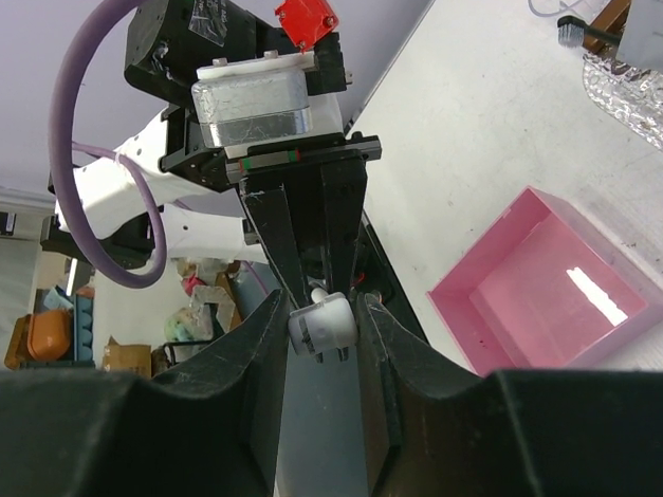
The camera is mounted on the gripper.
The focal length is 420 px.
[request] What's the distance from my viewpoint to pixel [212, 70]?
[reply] Around 152 millimetres
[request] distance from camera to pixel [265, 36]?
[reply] Around 259 millimetres
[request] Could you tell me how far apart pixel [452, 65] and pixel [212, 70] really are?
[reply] Around 537 millimetres
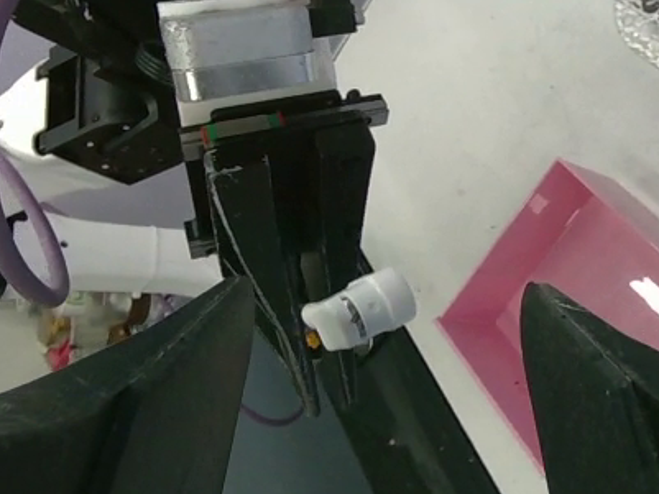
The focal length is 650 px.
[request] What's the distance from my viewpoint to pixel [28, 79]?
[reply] Around 370 millimetres
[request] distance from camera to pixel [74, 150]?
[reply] Around 345 millimetres
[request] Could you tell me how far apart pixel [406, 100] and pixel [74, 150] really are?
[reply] Around 424 millimetres
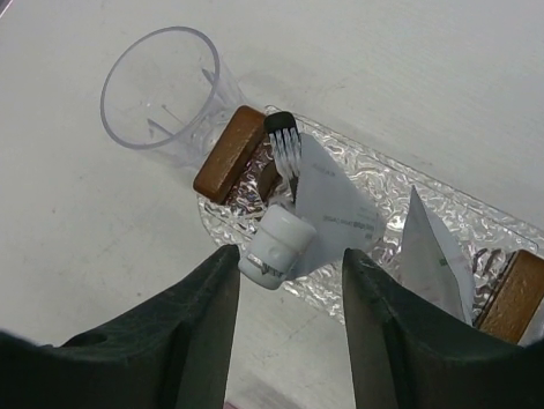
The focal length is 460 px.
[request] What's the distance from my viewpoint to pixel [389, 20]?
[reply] Around 344 millimetres
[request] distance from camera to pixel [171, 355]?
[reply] Around 74 millimetres
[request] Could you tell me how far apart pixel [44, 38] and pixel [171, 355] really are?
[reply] Around 452 millimetres
